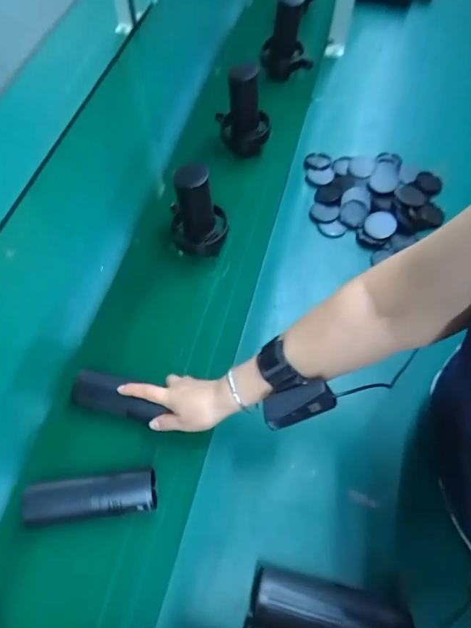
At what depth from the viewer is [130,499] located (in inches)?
19.81

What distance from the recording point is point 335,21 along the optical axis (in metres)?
1.037

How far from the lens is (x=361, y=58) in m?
1.185

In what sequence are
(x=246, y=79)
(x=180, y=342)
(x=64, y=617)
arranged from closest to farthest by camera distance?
(x=64, y=617), (x=246, y=79), (x=180, y=342)

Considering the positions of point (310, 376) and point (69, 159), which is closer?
point (310, 376)

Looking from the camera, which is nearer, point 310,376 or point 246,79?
point 310,376

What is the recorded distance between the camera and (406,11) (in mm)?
1230

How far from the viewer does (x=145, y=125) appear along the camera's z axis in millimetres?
1210

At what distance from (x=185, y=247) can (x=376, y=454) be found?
426mm

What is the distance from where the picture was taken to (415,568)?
50.4 centimetres

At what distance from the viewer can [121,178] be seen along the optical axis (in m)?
1.364

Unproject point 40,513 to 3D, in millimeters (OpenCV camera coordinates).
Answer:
(-244, 250, 497)

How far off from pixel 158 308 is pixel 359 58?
90.9 cm

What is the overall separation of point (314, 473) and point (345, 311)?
269 mm

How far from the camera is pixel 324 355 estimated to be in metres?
0.418

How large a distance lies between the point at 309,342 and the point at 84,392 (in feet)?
1.102

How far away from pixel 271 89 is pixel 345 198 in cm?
46.0

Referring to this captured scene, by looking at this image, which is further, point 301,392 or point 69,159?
point 69,159

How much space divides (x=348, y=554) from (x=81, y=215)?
4.396ft

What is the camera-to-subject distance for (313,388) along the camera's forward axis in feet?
1.367

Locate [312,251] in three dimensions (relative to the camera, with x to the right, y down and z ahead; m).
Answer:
(0.135, -0.112, 0.753)

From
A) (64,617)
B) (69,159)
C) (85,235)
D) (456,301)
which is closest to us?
(456,301)

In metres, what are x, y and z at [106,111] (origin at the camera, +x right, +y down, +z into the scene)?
(-0.367, -0.573, 1.152)
